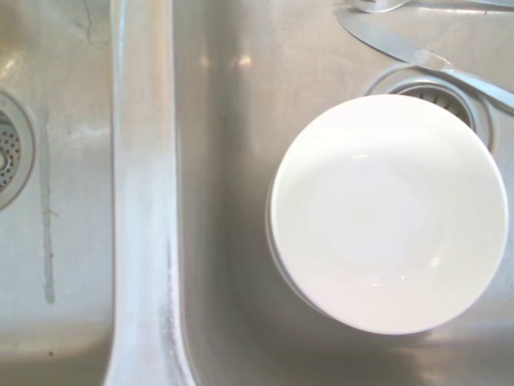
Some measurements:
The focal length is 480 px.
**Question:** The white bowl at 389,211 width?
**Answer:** 15.2cm.

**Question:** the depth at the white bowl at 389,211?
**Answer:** 32.6cm.

